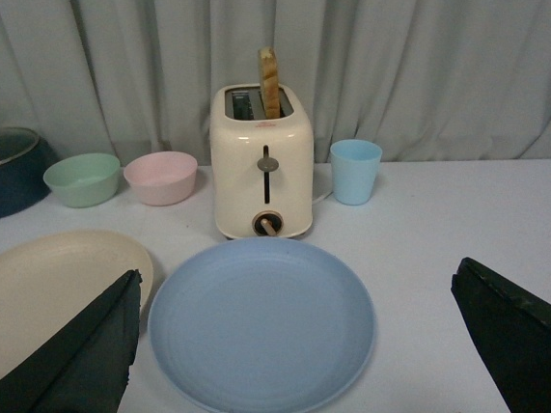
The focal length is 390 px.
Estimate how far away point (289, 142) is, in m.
0.448
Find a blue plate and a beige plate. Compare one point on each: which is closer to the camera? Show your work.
Blue plate: pixel (260, 326), depth ≈ 39.9 cm
Beige plate: pixel (29, 296), depth ≈ 44.2 cm
Depths: 39.9 < 44.2
Closer: blue plate
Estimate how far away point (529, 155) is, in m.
0.705
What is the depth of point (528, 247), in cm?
50.4
